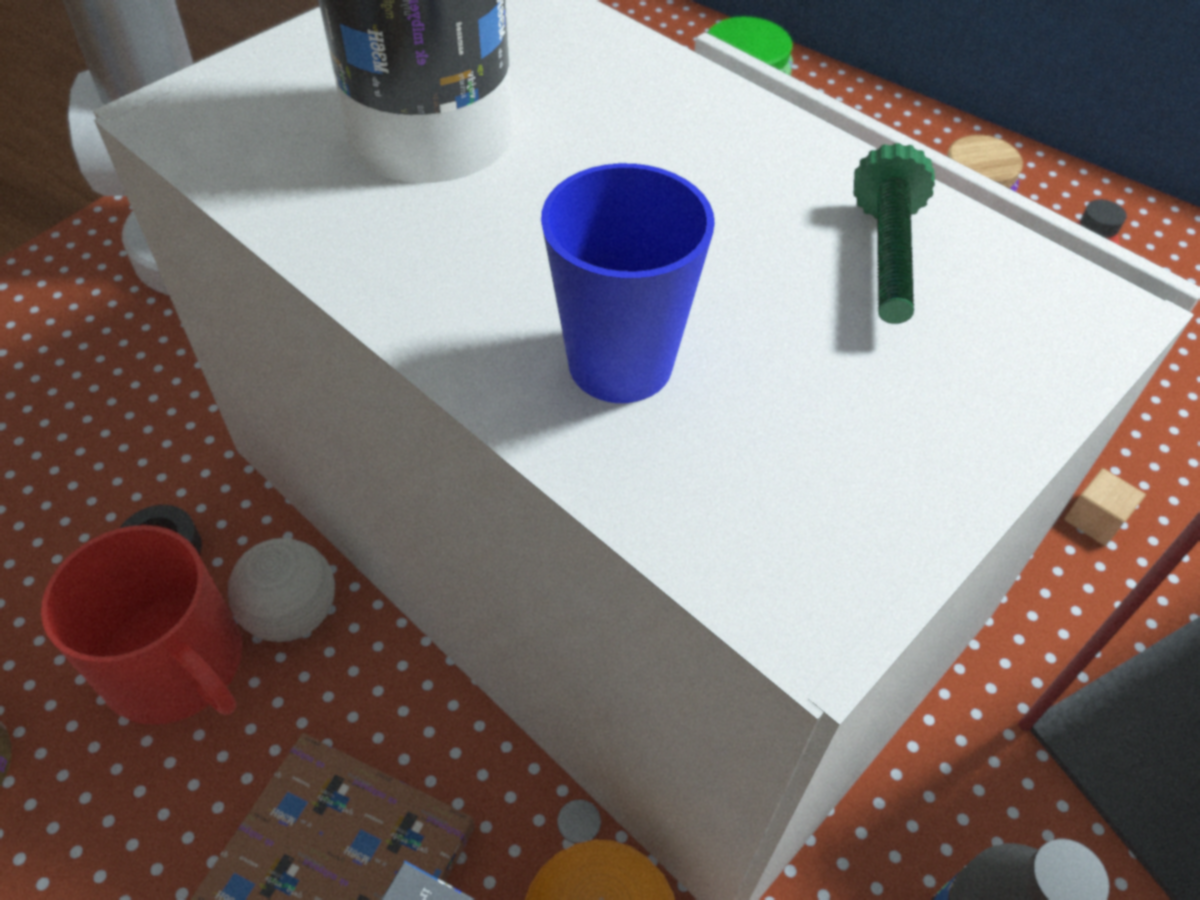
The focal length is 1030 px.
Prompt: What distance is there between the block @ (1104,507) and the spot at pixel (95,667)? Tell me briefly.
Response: approx 66.3 centimeters

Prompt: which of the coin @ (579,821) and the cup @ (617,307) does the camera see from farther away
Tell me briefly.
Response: The coin is more distant.

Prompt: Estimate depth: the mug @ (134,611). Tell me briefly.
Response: Estimated at 69.1 centimeters.

